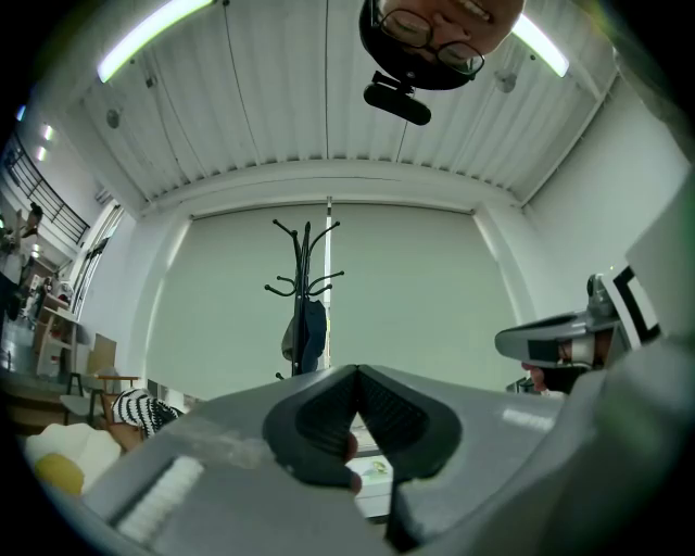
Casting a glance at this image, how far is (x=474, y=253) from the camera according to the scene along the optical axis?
1383 millimetres

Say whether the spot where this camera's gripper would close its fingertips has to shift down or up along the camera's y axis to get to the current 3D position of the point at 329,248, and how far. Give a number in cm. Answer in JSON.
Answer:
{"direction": "up", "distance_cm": 32.0}

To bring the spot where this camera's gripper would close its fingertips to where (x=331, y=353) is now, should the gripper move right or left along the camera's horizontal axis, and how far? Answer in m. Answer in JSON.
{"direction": "left", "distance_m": 0.127}

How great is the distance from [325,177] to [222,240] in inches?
45.64

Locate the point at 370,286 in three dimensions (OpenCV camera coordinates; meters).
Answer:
(0.147, 0.039, 1.181)

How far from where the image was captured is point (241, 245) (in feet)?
4.205

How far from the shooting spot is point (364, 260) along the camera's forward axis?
1.272 metres

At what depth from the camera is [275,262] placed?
1.225 meters

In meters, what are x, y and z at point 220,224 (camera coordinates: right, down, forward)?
(-1.354, -0.593, 1.392)

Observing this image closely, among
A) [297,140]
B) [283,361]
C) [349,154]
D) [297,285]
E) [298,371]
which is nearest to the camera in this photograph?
[298,371]

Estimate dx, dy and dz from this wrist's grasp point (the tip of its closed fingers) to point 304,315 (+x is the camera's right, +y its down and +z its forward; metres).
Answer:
(-0.167, 0.066, 0.435)

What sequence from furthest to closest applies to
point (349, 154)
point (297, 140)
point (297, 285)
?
1. point (349, 154)
2. point (297, 140)
3. point (297, 285)

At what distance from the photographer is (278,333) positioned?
1.000 meters

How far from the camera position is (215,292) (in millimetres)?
1087

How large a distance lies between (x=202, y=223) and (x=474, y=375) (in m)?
2.914

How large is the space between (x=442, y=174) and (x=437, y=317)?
151.8cm

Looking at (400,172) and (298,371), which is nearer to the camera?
(298,371)

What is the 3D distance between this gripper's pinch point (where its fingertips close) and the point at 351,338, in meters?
0.963

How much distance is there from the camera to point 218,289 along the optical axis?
1.101 meters

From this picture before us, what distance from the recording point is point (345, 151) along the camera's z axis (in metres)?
1.342

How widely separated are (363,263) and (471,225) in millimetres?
1403

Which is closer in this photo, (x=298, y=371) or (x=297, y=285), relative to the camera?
(x=298, y=371)

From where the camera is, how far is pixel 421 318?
1092 mm

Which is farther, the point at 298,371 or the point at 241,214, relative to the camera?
the point at 241,214

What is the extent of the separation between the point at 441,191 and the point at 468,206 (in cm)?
43.1

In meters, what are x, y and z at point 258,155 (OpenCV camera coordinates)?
(-0.916, -1.253, 1.268)

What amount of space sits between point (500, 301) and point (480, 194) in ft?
4.045
